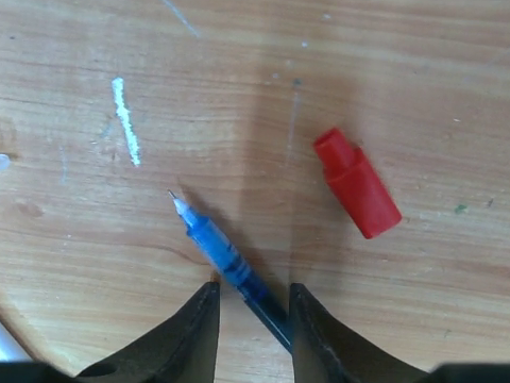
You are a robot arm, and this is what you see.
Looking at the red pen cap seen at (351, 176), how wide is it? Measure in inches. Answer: Approx. 0.5in.
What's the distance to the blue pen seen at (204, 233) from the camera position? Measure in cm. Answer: Approx. 13.3cm.
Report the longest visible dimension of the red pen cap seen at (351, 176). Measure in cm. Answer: Approx. 3.4cm.
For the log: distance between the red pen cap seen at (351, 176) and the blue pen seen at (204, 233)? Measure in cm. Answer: Approx. 4.9cm.
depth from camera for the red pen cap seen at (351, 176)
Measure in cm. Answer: Approx. 11.7cm.
